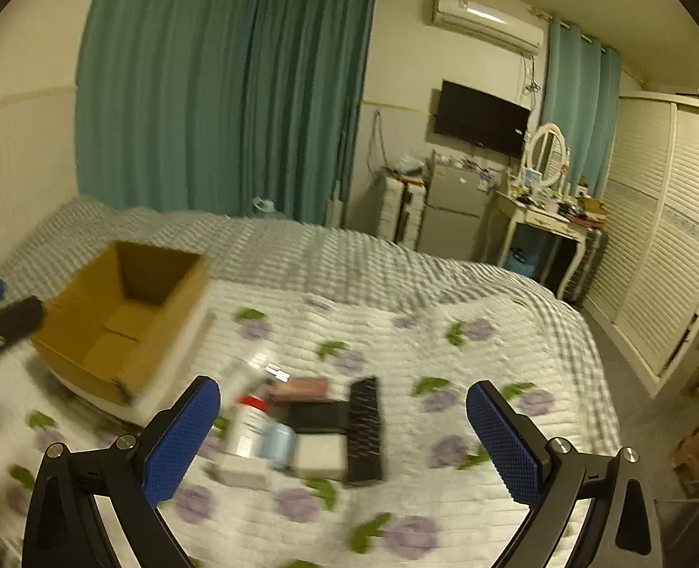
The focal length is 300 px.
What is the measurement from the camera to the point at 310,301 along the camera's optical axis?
451 millimetres

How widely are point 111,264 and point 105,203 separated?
96.5 centimetres

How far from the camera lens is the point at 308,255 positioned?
571 millimetres

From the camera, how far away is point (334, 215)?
7.739 feet

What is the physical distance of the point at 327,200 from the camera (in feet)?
7.682

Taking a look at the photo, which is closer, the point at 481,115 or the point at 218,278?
the point at 218,278

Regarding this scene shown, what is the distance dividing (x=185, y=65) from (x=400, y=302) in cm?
167.0

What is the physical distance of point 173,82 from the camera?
106.4cm

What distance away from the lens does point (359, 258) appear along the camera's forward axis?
1.915 feet

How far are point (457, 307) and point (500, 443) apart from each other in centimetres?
38.7

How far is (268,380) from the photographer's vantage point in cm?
36.0

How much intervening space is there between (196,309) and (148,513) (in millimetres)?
330

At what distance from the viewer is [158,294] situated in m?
0.398

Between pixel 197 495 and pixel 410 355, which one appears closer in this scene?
pixel 197 495

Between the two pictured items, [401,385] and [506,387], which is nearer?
[506,387]

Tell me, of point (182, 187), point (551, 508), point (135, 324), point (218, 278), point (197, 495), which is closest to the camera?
point (551, 508)

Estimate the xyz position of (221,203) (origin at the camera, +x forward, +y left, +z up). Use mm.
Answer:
(1992, 937, 604)

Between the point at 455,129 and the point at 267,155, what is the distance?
1.470 m

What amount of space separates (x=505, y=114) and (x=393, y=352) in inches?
86.84

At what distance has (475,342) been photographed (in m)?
0.386

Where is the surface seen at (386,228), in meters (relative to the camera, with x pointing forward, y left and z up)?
(1.928, -0.246, 0.367)

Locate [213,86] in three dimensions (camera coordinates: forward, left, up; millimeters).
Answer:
(1444, 859, 1279)

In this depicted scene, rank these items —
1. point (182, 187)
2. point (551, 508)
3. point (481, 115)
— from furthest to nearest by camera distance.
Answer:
1. point (481, 115)
2. point (182, 187)
3. point (551, 508)
